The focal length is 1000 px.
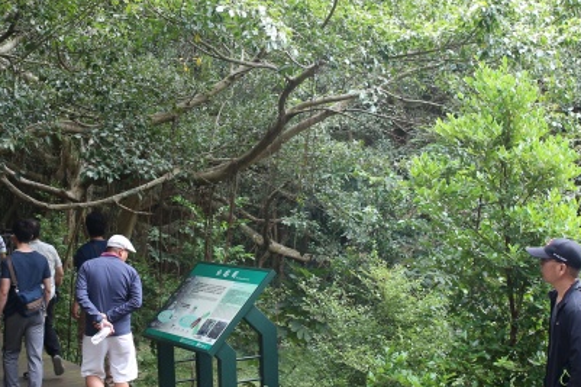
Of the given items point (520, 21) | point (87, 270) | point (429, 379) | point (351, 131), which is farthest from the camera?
point (351, 131)

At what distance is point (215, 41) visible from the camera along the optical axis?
10.3 m

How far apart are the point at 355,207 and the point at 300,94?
2.32 meters

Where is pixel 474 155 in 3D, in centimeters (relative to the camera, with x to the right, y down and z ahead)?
(121, -25, 670)

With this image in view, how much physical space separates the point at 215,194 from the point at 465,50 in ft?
25.6

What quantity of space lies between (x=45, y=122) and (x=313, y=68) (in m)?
2.48

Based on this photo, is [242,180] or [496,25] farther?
[242,180]

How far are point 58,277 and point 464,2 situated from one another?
5408 mm

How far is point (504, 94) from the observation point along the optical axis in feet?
21.3

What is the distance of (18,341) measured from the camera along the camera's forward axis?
8.63 meters

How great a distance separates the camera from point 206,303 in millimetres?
8493

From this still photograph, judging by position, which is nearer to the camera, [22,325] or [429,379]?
[429,379]

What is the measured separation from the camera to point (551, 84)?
993cm

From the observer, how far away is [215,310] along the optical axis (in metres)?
8.30

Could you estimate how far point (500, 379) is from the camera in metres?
6.30

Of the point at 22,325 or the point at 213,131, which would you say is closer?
the point at 22,325

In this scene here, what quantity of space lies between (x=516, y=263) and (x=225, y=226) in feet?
33.1

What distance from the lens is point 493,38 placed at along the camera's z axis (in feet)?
28.8

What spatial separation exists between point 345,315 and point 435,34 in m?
4.03

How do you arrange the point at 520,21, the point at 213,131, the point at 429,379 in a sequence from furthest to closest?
the point at 213,131, the point at 520,21, the point at 429,379

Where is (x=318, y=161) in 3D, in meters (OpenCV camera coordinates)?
(0.39, -0.47, 14.57)

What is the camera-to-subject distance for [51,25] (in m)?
9.07

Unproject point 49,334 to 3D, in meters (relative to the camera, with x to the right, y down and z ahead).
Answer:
(-2.55, 1.48, 10.53)
